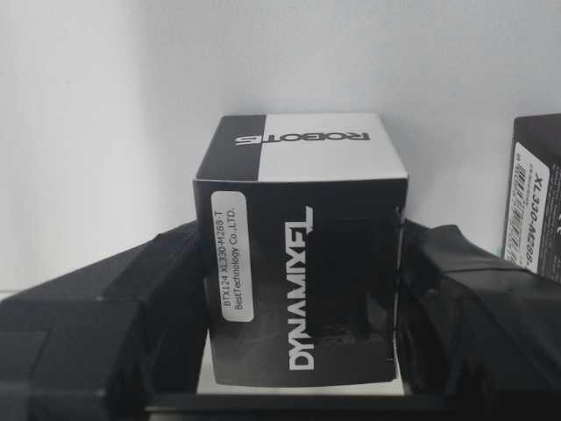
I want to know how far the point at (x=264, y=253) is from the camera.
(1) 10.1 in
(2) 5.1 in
2
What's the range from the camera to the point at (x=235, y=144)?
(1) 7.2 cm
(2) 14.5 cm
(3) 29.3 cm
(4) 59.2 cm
2
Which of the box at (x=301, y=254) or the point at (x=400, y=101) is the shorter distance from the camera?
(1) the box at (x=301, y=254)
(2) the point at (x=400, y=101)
1
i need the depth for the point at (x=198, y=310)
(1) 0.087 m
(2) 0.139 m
2
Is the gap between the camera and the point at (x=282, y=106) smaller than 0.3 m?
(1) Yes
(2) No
1
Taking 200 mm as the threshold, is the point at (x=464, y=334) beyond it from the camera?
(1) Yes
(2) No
2
